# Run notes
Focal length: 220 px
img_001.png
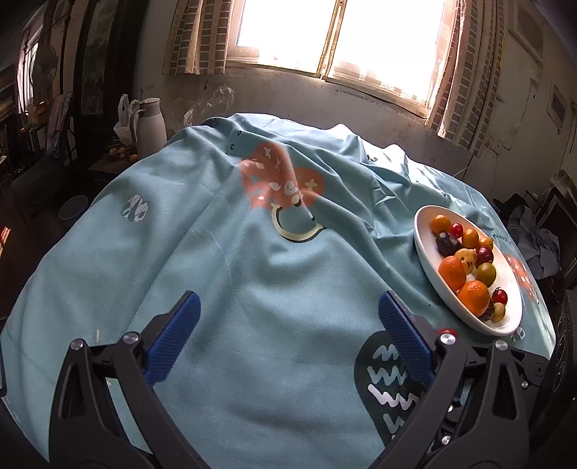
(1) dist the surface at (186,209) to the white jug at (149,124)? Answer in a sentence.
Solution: The surface at (186,209) and the white jug at (149,124) sit about 708 mm from each other.
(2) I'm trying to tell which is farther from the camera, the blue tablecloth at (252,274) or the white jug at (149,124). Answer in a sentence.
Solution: Depth comparison of the blue tablecloth at (252,274) and the white jug at (149,124): the farther is the white jug.
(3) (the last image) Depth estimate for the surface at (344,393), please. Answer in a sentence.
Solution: The z-distance from the camera to the surface at (344,393) is 135 mm.
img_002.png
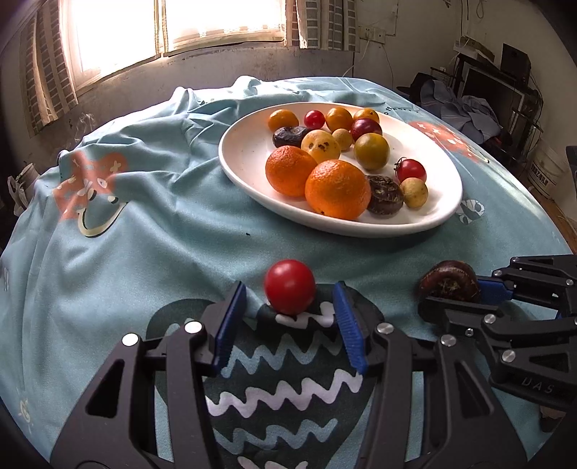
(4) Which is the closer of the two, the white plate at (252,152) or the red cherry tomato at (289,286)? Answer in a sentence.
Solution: Measured from the camera, the closer of the white plate at (252,152) and the red cherry tomato at (289,286) is the red cherry tomato.
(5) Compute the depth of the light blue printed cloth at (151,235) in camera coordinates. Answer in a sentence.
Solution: From the lens, the light blue printed cloth at (151,235) is about 144 mm away.
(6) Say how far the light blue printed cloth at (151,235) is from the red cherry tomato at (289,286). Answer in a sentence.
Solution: Taking depth into account, the light blue printed cloth at (151,235) and the red cherry tomato at (289,286) are 111 mm apart.
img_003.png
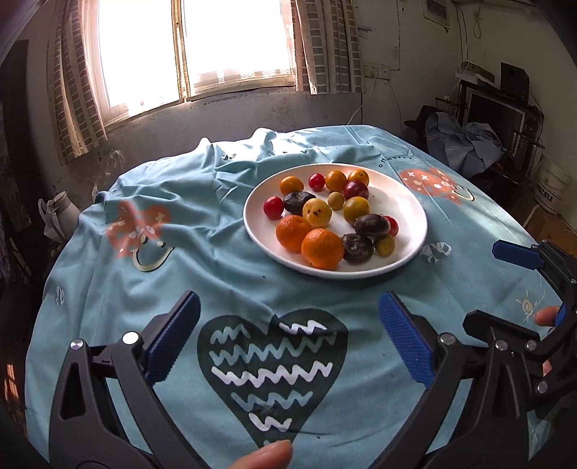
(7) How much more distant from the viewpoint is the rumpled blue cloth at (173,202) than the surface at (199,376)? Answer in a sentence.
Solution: The depth of the rumpled blue cloth at (173,202) exceeds that of the surface at (199,376) by 174 mm.
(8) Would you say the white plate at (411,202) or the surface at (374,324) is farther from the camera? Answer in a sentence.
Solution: Given the white plate at (411,202) and the surface at (374,324), the farther one from the lens is the white plate at (411,202).
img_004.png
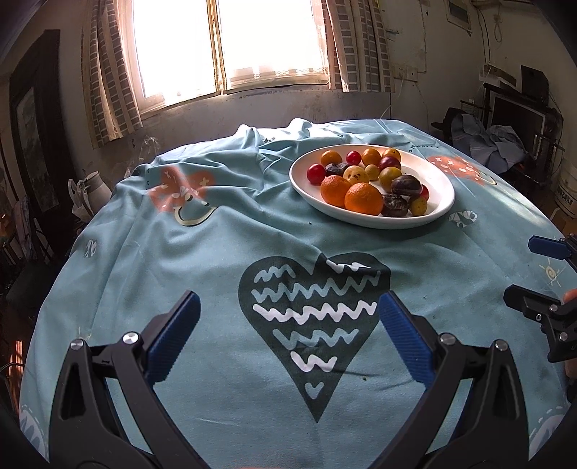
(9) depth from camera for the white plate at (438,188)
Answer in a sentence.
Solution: In camera coordinates, the white plate at (438,188) has a depth of 286 mm.
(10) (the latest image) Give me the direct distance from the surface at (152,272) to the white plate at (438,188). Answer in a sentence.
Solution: Going straight from the surface at (152,272) to the white plate at (438,188) covers 418 mm.
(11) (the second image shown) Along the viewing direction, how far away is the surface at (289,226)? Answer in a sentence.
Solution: The surface at (289,226) has a depth from the camera of 159 mm.
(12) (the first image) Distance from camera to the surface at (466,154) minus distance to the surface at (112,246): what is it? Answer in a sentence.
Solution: The surface at (466,154) sits deeper in the scene than the surface at (112,246), by 701 mm.
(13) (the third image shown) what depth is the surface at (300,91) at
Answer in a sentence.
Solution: The surface at (300,91) lies at roughly 876 mm from the camera.
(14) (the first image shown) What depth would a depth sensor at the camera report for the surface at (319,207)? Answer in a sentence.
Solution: The surface at (319,207) appears at a camera distance of 289 mm.
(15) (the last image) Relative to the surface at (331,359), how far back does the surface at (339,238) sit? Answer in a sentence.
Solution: The depth of the surface at (339,238) minus the depth of the surface at (331,359) comes out to 94 mm.
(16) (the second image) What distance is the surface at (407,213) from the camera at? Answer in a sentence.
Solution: The surface at (407,213) is at a depth of 174 mm.
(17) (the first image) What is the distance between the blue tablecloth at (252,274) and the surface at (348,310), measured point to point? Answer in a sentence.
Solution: The Euclidean distance from the blue tablecloth at (252,274) to the surface at (348,310) measures 95 mm.
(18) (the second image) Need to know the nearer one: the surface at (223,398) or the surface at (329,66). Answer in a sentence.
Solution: In the comparison between the surface at (223,398) and the surface at (329,66), the closer to the camera is the surface at (223,398).
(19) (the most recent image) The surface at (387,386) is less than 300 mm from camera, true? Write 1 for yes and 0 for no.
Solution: 1
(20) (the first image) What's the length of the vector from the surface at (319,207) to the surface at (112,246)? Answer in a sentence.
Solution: The straight-line distance between the surface at (319,207) and the surface at (112,246) is 253 mm.
